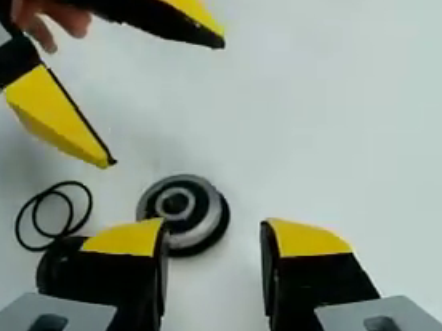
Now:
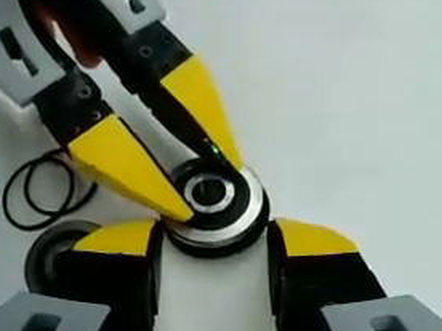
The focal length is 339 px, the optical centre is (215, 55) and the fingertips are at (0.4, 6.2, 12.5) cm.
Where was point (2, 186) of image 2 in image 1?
[14, 217]
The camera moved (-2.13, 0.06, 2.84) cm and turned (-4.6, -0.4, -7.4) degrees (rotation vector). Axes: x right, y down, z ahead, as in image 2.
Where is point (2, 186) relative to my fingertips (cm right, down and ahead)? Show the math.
Match in image 1: (14, 217)
Lens distortion: too large to triangulate
Estimated depth ≈ 14.7 cm
Right of the camera ≈ -11.5 cm
Down from the camera ≈ 7.1 cm
Offset = (right, down, depth) - fingertips = (-11.5, 7.1, 14.7) - (0.4, 6.2, 12.5) = (-11.9, 0.9, 2.2) cm
Between the fingers? no
